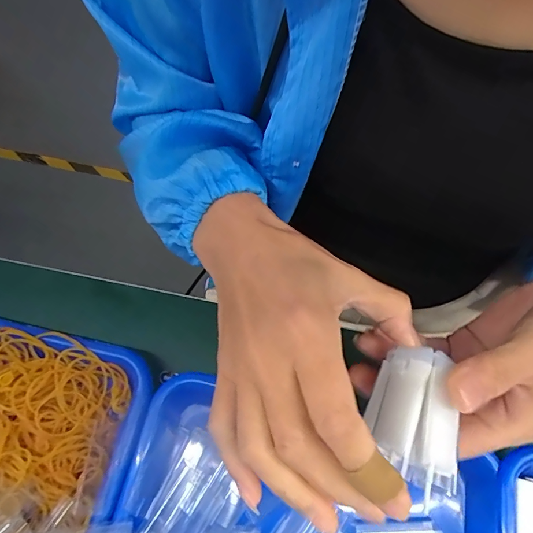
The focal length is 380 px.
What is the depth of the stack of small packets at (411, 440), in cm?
18.7
